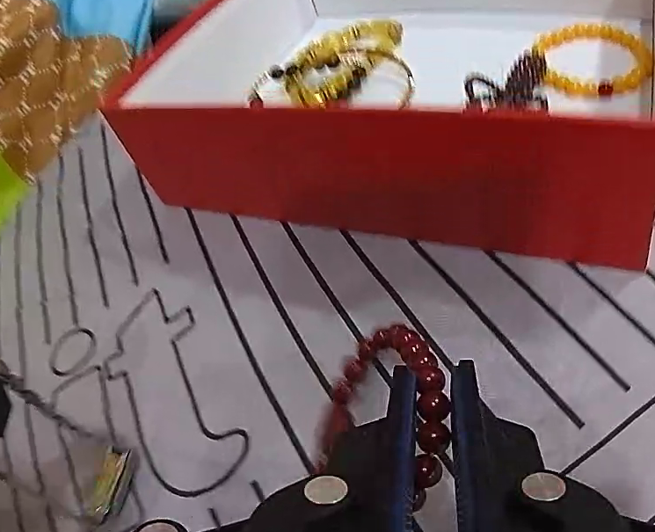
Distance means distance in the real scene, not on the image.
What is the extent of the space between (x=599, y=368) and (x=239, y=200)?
161 millimetres

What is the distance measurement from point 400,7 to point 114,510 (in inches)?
12.45

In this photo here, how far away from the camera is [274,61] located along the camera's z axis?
0.33m

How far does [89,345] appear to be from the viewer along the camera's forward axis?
0.23 m

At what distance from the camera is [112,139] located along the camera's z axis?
0.34m

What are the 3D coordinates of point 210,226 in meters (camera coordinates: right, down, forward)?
(-0.055, -0.018, 0.253)

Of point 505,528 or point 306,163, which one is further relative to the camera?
point 306,163

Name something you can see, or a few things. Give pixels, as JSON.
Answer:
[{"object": "red bead bracelet", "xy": [429, 404]}]

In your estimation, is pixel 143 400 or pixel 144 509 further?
pixel 143 400

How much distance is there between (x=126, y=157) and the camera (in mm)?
318

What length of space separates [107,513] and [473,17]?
0.32 m

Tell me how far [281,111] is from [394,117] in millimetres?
40

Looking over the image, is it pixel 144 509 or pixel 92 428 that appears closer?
pixel 144 509

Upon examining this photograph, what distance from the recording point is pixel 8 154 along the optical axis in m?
0.39

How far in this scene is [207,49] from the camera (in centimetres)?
28.0

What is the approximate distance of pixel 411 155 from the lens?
0.17m

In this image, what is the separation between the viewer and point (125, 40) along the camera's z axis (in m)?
0.42

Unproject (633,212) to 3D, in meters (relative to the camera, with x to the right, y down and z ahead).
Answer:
(0.091, -0.016, 0.145)
